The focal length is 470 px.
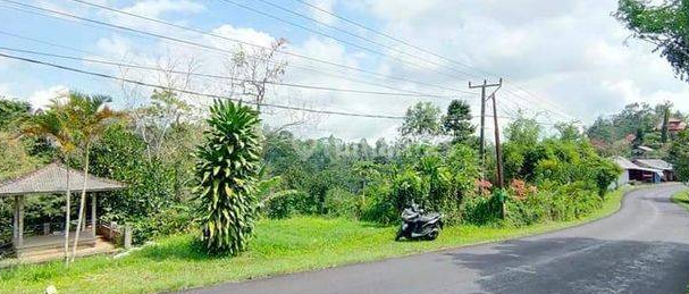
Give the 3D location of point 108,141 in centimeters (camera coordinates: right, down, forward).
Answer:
(-943, -23, 1950)

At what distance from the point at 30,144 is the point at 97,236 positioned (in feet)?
15.3

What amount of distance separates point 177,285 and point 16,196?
41.2 feet

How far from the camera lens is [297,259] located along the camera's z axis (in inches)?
403

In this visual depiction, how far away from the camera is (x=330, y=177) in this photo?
25.2 m

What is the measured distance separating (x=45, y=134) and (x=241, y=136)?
4.57 metres

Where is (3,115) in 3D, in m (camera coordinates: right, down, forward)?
(-16.31, -1.53, 23.68)

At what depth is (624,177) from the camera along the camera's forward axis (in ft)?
194

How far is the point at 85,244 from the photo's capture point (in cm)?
1785

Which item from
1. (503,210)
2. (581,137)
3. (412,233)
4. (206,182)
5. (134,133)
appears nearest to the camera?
(206,182)

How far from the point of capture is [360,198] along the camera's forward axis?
69.3 feet

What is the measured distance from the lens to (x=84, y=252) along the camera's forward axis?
16594 mm

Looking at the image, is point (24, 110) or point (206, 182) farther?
point (24, 110)

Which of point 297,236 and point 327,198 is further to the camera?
point 327,198

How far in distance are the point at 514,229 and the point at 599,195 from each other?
20697 mm

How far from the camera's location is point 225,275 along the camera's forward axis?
8.40 metres

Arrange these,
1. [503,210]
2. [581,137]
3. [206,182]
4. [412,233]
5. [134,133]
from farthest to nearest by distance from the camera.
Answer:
[581,137] > [134,133] > [503,210] > [412,233] > [206,182]

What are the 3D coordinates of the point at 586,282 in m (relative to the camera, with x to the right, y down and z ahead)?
(4.50, 2.52, 8.51)

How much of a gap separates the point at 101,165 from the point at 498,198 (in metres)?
15.8

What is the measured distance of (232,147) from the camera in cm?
1065

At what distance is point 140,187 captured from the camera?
748 inches

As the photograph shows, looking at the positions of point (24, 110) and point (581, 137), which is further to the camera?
point (581, 137)

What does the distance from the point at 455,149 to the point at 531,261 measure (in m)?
8.93
